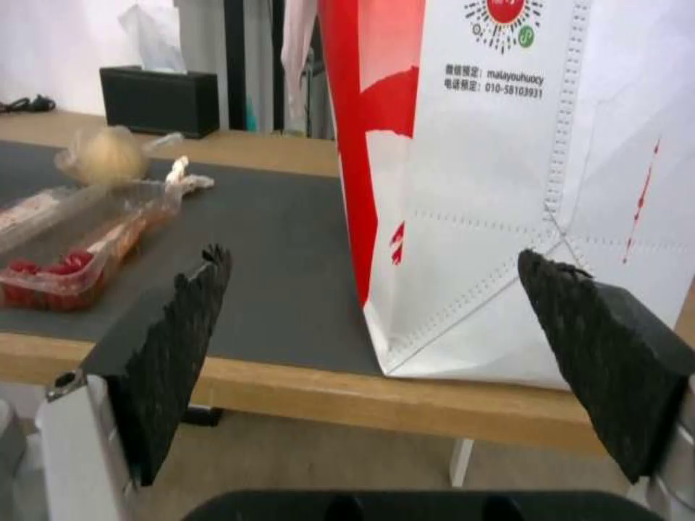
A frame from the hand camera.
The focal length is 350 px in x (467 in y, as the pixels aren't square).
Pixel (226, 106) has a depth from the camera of 107.7 centimetres.
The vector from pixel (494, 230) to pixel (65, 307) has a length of 34.5 centimetres.
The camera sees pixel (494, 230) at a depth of 23.6 centimetres.
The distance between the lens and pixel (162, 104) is 74.8 centimetres.
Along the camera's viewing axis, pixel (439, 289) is 25.3 centimetres out.
